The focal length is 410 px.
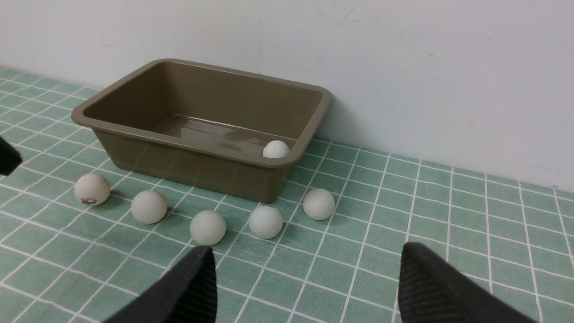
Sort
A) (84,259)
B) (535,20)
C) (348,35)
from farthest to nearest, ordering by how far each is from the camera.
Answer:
(348,35)
(535,20)
(84,259)

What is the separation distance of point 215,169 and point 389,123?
0.942 ft

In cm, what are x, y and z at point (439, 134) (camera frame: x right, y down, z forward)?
(21.8, -5.2, 62.0)

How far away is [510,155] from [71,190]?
619 mm

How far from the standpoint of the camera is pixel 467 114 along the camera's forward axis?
58.9cm

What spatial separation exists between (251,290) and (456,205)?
30.9 centimetres

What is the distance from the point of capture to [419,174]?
61.7 cm

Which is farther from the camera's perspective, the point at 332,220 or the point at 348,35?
the point at 348,35

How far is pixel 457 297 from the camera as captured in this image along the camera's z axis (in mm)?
84

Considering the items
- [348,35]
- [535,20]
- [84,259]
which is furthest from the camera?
[348,35]

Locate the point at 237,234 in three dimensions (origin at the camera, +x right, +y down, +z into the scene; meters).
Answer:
(-0.070, 0.080, 0.490)

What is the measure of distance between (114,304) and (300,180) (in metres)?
0.29

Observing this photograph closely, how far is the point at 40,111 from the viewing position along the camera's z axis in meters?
0.72

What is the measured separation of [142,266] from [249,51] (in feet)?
1.20

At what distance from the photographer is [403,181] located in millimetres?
599

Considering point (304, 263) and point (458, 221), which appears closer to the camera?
point (304, 263)

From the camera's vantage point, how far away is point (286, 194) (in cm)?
56.0

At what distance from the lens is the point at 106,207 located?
51.5 centimetres

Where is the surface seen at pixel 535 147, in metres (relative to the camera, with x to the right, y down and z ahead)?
(0.342, -0.030, 0.585)

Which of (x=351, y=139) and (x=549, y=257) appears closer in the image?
(x=549, y=257)

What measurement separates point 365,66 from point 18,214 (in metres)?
0.50

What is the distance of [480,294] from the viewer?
0.09 metres

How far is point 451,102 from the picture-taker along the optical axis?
58.7cm
